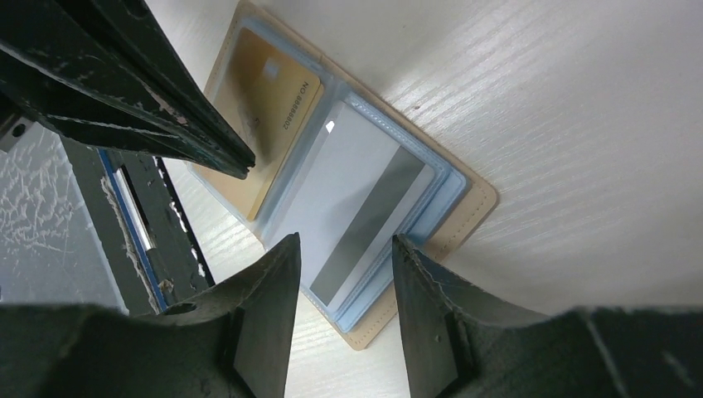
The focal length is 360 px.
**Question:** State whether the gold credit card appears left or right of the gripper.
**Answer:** left

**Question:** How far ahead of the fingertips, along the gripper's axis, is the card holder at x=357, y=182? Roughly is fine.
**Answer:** ~24 mm

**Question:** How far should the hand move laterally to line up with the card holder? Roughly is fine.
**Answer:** right by 5 mm

